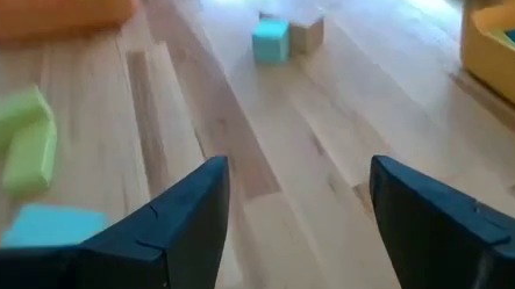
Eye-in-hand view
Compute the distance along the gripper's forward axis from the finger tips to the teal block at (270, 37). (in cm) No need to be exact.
About 25 centimeters
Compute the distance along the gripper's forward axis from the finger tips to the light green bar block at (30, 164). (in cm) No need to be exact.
About 15 centimeters
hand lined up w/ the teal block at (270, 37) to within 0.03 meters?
Yes
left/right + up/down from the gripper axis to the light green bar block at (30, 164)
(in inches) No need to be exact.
7 inches left and 3 inches down
